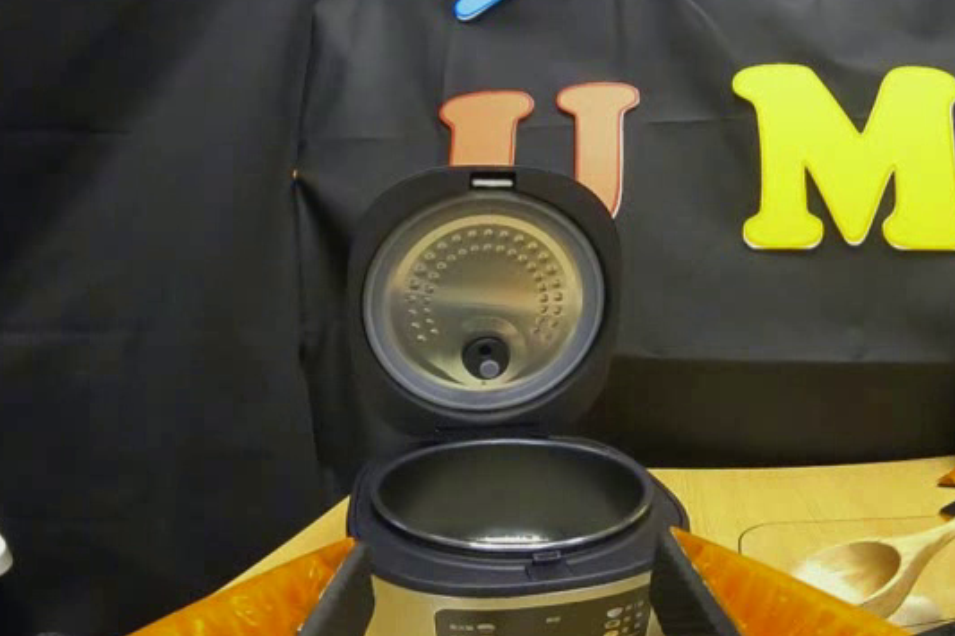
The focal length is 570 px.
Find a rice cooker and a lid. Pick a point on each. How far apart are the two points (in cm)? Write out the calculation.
Rice cooker: at (531, 613), depth ~ 24.4 cm
Lid: at (484, 246), depth ~ 42.5 cm
Difference across the image ~ 22.7 cm
Depth difference = 42.5 - 24.4 = 18.1 cm
Distance = sqrt(difference across the image**2 + depth difference**2) = sqrt(22.7**2 + 18.1**2) = 29.0 cm
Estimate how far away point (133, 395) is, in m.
0.728
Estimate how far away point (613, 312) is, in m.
0.449
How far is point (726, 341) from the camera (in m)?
0.702
